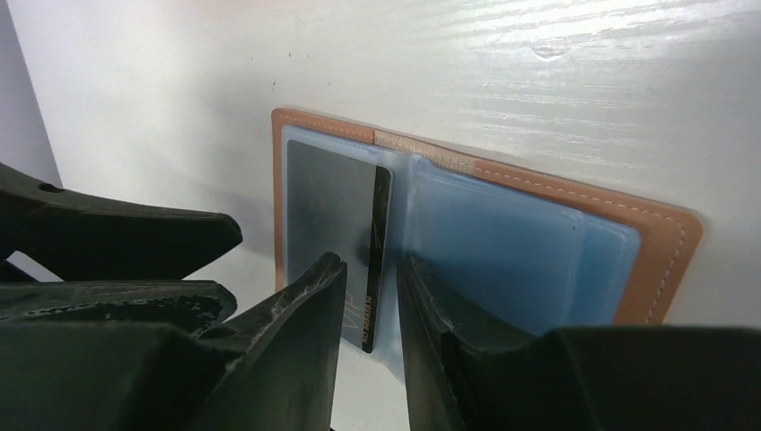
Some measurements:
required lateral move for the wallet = right
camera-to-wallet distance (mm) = 109
